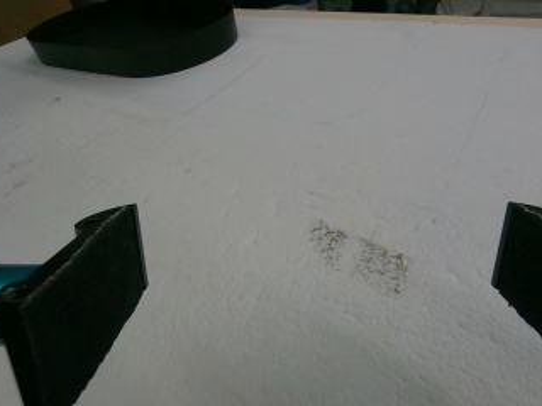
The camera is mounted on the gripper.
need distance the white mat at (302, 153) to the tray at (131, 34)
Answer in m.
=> About 0.381 m
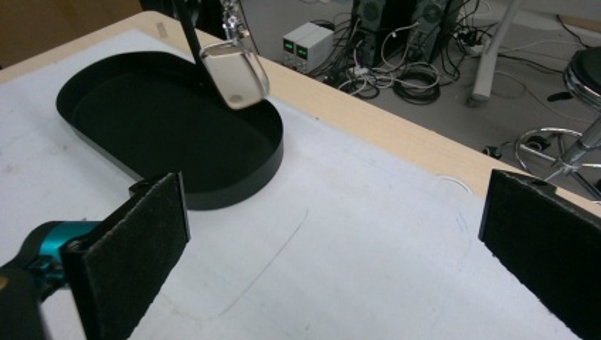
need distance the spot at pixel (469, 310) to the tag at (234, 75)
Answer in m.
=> About 0.270 m
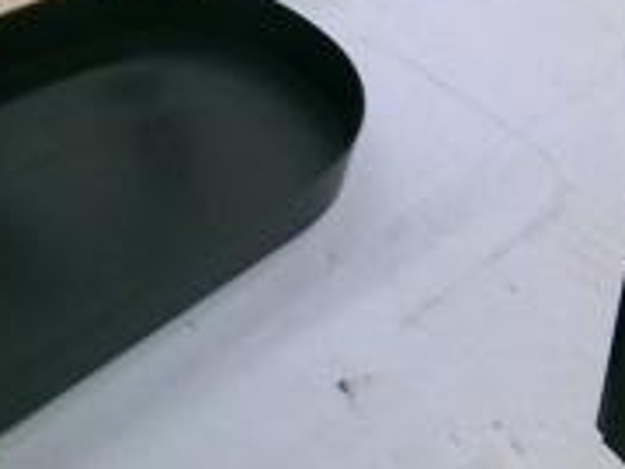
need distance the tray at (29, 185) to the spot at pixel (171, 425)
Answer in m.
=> About 0.119 m
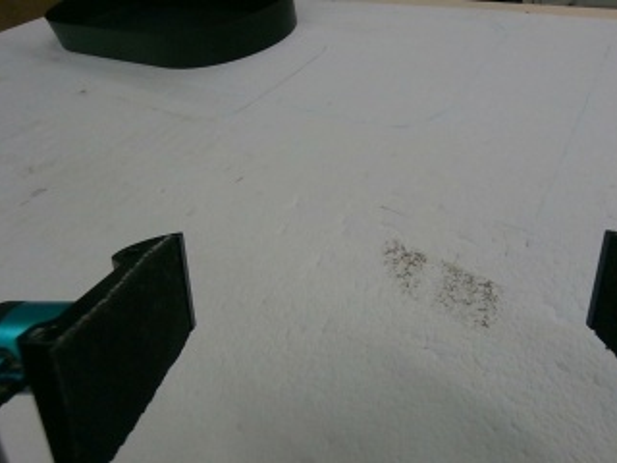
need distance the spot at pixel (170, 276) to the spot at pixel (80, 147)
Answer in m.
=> About 0.253 m
